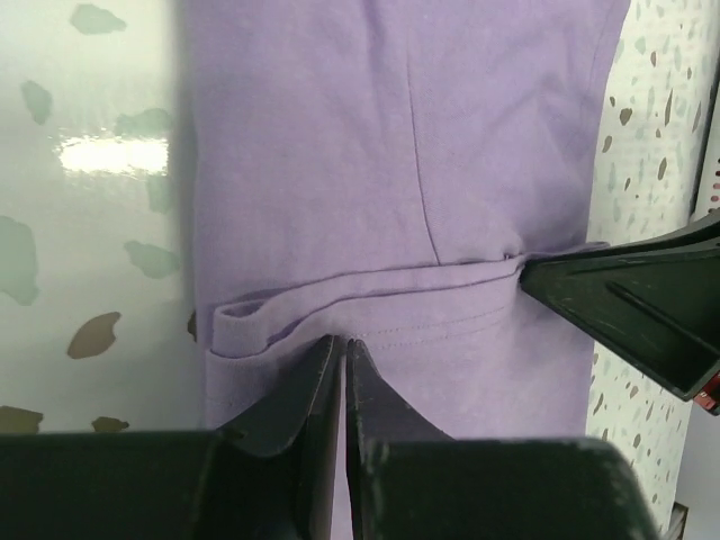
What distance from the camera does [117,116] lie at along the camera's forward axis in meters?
0.105

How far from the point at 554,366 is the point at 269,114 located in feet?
0.704

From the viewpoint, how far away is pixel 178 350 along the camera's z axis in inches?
4.89

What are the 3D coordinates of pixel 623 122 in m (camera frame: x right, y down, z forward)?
(0.168, -0.099, 0.284)

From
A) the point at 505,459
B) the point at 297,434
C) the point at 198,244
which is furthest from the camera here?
the point at 198,244

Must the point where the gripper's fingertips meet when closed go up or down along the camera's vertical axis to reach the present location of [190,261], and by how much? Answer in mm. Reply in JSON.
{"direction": "up", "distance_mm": 28}

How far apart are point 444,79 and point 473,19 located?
28 millimetres

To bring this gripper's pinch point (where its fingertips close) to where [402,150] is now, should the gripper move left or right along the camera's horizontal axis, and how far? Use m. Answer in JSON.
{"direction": "right", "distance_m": 0.021}

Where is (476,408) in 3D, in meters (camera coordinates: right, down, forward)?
(0.053, 0.066, 0.213)

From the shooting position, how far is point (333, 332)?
0.478ft

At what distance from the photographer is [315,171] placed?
0.137m

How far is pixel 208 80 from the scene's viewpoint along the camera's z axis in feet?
0.370

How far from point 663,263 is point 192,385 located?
18.8 cm

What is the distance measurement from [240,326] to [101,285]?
0.036 meters

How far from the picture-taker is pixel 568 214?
241 mm

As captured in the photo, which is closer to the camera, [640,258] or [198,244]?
[198,244]

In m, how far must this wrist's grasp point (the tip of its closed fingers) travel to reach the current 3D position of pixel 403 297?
0.031

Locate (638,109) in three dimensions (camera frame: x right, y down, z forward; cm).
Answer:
(18.4, -11.1, 29.5)

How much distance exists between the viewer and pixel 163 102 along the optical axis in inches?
4.35

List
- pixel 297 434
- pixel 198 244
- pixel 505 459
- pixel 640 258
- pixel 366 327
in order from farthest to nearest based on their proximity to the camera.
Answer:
pixel 640 258, pixel 366 327, pixel 198 244, pixel 297 434, pixel 505 459

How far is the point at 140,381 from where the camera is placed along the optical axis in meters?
0.119

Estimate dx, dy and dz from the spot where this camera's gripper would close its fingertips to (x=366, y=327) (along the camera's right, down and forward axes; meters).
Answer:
(0.008, -0.005, 0.007)

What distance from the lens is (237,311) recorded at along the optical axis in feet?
0.406

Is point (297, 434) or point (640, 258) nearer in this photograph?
point (297, 434)

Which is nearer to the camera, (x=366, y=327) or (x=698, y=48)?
(x=366, y=327)

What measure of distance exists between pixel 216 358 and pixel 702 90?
449mm

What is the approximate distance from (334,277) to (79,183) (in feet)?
0.248
